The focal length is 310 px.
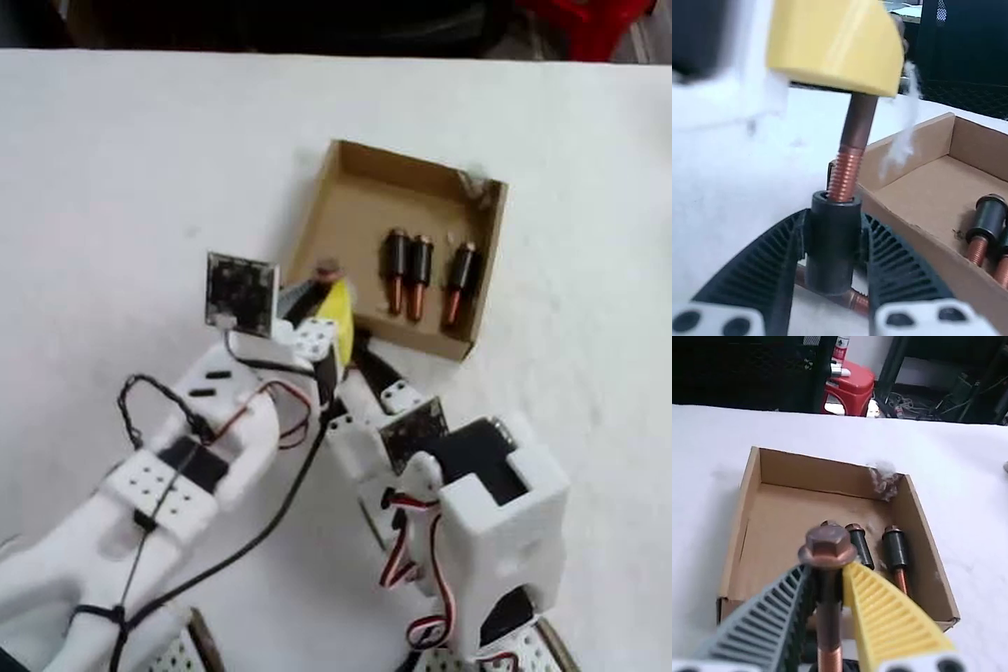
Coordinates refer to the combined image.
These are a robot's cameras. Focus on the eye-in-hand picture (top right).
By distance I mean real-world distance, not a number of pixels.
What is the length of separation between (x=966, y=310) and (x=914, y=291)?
0.014 meters

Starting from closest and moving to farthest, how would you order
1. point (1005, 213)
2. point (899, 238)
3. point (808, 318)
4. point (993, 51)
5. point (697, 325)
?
1. point (697, 325)
2. point (899, 238)
3. point (808, 318)
4. point (1005, 213)
5. point (993, 51)

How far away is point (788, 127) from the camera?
1.122 feet

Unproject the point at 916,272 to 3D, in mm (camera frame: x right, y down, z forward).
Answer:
(22, 31, 92)

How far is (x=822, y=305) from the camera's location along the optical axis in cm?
17.6

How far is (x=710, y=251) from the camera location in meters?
0.197

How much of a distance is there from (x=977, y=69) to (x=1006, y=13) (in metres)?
0.113

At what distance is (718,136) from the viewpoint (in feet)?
1.039

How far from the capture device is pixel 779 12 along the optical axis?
0.066m

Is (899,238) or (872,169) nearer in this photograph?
(899,238)

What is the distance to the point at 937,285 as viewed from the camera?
87mm

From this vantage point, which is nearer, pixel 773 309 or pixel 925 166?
pixel 773 309

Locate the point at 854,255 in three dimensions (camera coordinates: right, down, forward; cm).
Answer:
(0.6, 3.5, 12.7)

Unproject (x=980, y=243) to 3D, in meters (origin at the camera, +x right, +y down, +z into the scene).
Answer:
(0.090, 0.049, 0.203)

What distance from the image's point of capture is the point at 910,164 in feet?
0.933

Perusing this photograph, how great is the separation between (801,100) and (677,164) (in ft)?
0.605

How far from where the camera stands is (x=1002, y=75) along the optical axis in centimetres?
66.0

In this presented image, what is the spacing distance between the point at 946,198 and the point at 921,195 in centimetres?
2.1

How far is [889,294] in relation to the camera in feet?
0.274

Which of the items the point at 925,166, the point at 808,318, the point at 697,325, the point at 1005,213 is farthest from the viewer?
the point at 925,166

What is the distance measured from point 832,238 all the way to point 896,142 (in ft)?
0.499

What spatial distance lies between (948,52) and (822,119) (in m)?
0.461

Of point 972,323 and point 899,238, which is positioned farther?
point 899,238
